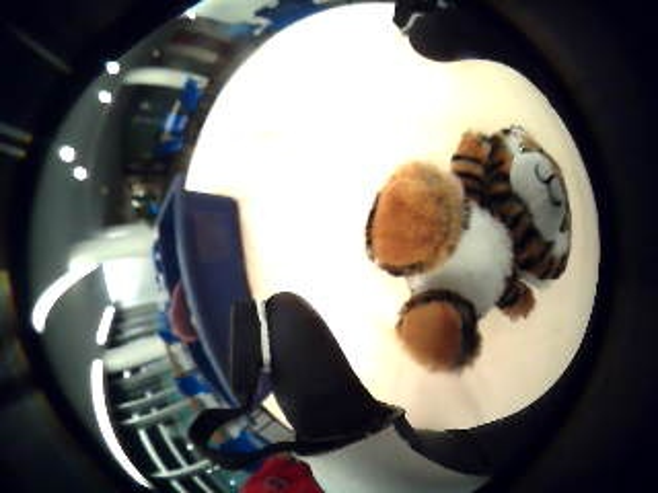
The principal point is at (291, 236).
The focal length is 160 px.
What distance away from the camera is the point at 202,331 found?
0.165 meters

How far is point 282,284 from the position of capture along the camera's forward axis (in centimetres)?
21.2

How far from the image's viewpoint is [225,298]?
20.7cm

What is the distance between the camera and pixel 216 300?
0.643 feet

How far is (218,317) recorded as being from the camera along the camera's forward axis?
19.2 centimetres

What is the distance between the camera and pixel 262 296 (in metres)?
0.236

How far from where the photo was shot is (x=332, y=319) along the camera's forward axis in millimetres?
174
